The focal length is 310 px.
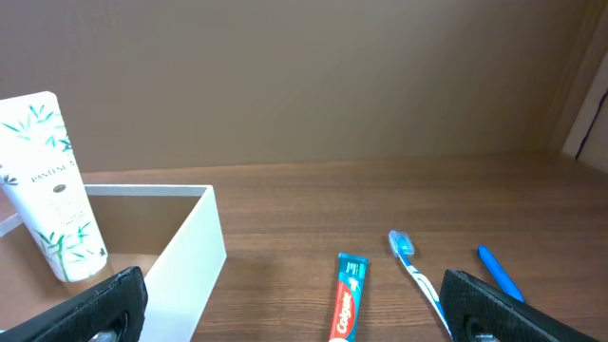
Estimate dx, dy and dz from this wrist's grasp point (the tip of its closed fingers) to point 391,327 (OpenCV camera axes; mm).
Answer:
(85, 112, 192)

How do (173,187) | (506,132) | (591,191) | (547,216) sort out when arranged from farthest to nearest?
(506,132)
(591,191)
(547,216)
(173,187)

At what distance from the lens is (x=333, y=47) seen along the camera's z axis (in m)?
0.536

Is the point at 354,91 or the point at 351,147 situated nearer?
the point at 354,91

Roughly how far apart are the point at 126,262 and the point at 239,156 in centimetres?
30.3

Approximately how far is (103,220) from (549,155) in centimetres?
78.6

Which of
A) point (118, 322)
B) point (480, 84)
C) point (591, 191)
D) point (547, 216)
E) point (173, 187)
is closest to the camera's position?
point (118, 322)

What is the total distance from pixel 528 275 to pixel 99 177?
0.720 meters

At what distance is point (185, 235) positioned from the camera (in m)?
0.270

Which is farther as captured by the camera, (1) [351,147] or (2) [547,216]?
(1) [351,147]

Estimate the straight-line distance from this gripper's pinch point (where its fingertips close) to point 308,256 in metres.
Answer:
0.293

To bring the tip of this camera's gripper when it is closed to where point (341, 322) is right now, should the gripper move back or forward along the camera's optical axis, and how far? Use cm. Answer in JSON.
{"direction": "forward", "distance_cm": 17.5}

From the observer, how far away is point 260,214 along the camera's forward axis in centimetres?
46.6

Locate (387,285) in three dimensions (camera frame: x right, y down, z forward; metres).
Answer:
(0.093, 0.125, 0.331)

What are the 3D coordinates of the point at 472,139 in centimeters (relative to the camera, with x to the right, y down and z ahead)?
(34.7, -6.2, 62.1)

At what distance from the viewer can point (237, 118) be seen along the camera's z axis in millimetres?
590

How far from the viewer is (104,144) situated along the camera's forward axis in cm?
60.8

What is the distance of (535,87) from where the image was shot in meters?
0.576

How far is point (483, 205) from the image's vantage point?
46.3 centimetres

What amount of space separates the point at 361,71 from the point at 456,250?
33.9cm

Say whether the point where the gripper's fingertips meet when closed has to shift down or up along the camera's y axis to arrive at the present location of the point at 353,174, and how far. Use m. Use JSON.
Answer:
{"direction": "up", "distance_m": 0.027}

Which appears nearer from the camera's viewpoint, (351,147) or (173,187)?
(173,187)

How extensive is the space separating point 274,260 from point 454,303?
304 millimetres

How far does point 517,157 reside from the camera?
0.613 metres

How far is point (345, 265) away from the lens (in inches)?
13.62

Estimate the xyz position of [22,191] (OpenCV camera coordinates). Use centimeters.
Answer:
(-24.6, 1.9, 26.9)

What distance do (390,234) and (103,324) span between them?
0.360 metres
